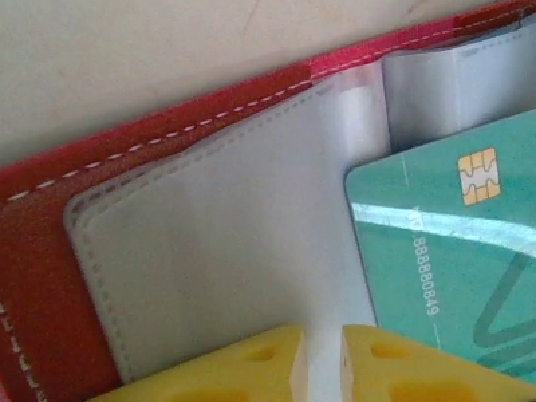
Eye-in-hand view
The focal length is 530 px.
TCP aim correction toward the teal credit card at (473, 261): 3 cm to the right; 0 cm up.
end effector lateral offset to the gold chip at (479, 178): 3 cm to the right.
the teal credit card at (473, 261) along-axis offset from the fingertips: 2 cm.
measured depth of the gold chip at (479, 178): 11 cm.
